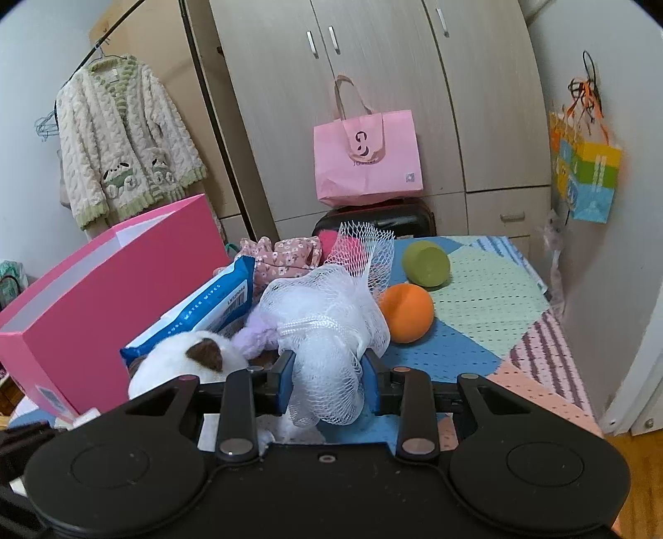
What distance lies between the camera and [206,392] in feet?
0.288

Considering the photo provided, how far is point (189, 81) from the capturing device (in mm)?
978

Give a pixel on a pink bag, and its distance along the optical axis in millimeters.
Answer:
[368,153], 839 millimeters

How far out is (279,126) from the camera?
94.4 centimetres

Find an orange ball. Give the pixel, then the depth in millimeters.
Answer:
(406, 311), 200 millimeters

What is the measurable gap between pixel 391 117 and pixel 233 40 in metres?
0.633

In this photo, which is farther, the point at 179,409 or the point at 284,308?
the point at 284,308

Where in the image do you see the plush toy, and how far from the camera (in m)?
[194,360], 0.133 m

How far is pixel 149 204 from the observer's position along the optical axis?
0.925 m

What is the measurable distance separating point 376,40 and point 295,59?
270 mm

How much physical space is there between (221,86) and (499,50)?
1.088 metres

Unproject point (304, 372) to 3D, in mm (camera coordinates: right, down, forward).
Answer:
(-10, 39, 138)

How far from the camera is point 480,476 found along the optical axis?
0.043m

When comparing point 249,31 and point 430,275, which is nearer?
point 430,275

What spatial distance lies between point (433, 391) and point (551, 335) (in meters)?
0.161

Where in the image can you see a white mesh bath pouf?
(327, 311)

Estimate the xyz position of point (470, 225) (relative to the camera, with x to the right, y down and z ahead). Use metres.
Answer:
(0.512, -0.224, 1.004)

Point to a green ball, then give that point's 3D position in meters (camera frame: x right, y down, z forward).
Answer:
[427,263], at (0.086, -0.021, 0.255)

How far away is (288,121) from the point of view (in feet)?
3.051

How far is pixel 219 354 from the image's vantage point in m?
0.141

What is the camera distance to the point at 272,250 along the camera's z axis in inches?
9.99

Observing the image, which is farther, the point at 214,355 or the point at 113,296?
the point at 113,296
